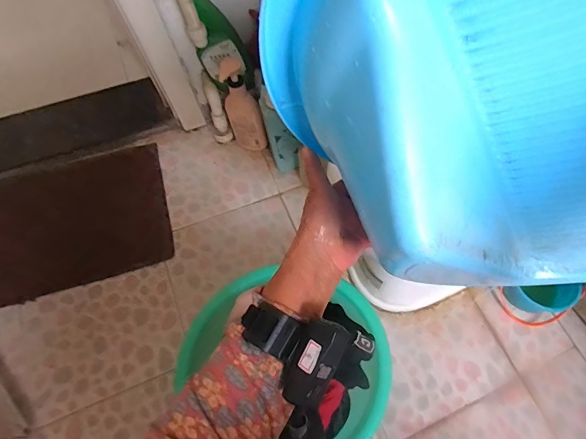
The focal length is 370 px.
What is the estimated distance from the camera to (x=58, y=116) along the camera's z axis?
1.092 metres

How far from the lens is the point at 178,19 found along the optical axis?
833 millimetres

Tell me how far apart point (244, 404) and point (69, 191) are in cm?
90.1

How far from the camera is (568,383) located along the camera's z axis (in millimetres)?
702

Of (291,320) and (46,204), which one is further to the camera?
(46,204)

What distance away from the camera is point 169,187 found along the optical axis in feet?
3.253

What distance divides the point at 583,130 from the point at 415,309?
616 mm

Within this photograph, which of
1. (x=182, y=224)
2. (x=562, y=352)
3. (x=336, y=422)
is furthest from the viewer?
(x=182, y=224)

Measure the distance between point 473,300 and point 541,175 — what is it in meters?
0.603

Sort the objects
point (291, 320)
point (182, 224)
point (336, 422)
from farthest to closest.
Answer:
1. point (182, 224)
2. point (336, 422)
3. point (291, 320)

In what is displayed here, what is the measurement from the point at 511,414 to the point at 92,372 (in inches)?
33.31

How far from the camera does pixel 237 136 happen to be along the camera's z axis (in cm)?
100.0

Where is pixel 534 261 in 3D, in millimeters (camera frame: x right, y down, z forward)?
(251, 44, 356)

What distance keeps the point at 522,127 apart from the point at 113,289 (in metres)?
0.870

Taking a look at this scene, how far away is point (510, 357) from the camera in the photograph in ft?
2.414

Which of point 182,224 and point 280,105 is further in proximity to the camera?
point 182,224

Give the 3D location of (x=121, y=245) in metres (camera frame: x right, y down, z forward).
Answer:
(-0.409, 0.064, 0.966)

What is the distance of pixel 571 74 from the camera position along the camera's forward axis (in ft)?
0.662

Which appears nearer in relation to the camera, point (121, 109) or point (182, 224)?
point (182, 224)

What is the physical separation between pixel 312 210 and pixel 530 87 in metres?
0.210

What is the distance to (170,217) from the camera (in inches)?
37.19

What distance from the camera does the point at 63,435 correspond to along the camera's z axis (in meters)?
0.765

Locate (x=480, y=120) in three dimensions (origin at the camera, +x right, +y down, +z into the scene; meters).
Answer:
(0.127, -0.067, 0.238)
